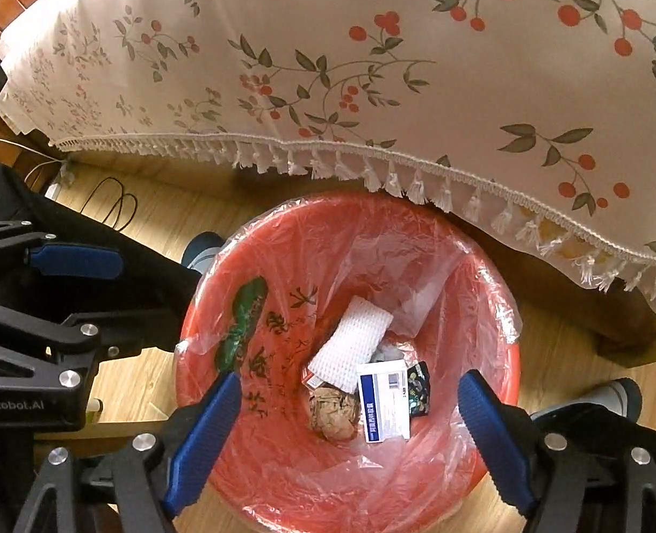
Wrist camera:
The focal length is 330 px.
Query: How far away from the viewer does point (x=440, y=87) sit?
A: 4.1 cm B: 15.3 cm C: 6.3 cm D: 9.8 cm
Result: B
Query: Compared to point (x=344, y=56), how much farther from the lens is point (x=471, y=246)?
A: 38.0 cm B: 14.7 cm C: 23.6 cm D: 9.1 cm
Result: D
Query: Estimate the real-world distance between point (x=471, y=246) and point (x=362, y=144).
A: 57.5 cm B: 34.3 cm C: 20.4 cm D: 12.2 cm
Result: D
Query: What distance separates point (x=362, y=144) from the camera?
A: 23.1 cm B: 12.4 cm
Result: A
